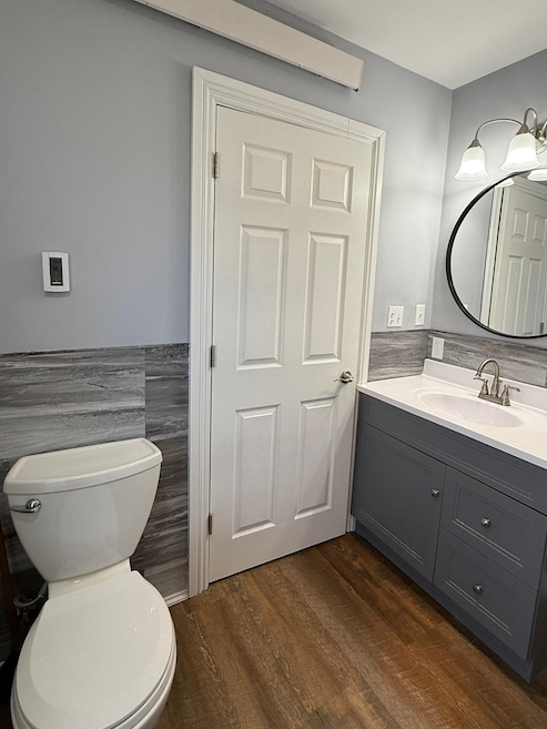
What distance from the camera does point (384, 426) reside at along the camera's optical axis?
1945mm

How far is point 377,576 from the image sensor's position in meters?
1.97

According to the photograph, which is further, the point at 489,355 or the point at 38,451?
the point at 489,355

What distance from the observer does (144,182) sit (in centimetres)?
136

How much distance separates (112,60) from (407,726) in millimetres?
2389

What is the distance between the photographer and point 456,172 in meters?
2.04

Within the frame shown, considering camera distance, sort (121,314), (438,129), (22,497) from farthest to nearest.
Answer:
(438,129) > (121,314) > (22,497)

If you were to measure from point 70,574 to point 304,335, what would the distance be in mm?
1222

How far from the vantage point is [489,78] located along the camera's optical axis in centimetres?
182

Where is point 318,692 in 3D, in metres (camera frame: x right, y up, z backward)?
(0.16, -1.11, -1.45)

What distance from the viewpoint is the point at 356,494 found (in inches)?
86.0

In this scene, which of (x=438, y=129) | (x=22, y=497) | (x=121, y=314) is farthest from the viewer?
(x=438, y=129)

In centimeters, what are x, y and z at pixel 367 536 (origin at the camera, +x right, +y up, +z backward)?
(52, -92, -220)

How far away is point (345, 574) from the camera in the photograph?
1.98 meters

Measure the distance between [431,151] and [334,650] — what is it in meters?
2.39

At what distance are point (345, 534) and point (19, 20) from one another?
2567 millimetres

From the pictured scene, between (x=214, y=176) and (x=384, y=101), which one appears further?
(x=384, y=101)

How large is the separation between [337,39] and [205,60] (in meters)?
0.69

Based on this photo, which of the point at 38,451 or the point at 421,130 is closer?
the point at 38,451

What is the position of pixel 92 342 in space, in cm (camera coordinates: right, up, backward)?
(-64, 9, -140)

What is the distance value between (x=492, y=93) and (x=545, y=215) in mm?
717

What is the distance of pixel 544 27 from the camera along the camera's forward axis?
146 centimetres

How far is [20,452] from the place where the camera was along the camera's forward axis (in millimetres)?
1351
